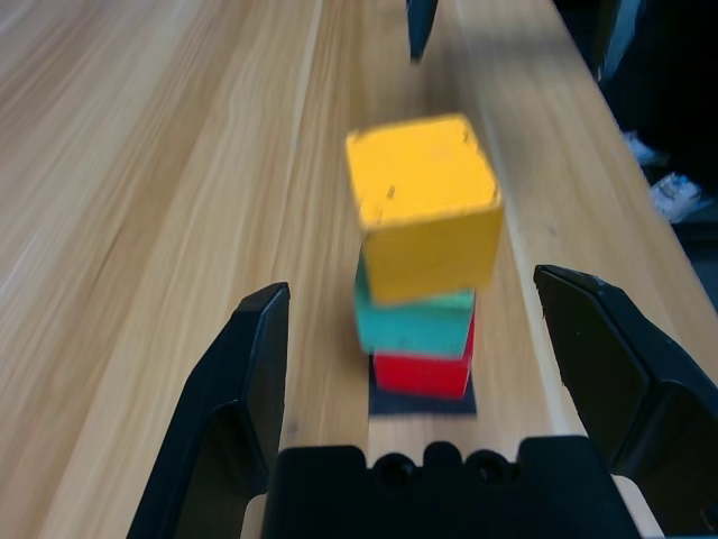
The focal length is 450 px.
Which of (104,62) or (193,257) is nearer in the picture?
(193,257)

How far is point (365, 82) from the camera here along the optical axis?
35.5cm

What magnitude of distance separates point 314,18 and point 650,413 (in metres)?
0.447

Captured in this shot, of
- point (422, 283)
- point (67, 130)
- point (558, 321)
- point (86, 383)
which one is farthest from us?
point (67, 130)

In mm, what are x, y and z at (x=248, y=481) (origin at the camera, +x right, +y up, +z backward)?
(-22, -41, -85)

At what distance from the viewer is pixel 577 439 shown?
0.063m

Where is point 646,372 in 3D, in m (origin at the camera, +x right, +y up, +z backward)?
(0.049, -0.018, -0.076)

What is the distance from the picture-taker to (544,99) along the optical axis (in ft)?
1.065

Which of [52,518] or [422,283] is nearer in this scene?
[422,283]

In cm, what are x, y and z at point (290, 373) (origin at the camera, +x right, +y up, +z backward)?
(-3.6, -5.0, -21.4)

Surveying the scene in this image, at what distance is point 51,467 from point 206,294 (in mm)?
104

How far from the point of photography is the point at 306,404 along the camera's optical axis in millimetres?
204

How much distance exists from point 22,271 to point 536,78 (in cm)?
37.7

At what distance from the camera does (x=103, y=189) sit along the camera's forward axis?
30.3 cm

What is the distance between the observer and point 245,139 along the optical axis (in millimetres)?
324

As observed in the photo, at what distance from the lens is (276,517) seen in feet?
0.182

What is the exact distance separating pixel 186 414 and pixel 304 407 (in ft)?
0.444

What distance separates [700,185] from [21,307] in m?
1.303

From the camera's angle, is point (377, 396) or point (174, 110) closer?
point (377, 396)

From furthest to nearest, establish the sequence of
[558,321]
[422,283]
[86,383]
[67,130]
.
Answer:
[67,130]
[86,383]
[422,283]
[558,321]

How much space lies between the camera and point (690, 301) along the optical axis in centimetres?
22.3

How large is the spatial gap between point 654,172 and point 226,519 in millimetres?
1424

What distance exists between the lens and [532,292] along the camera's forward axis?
0.233 m
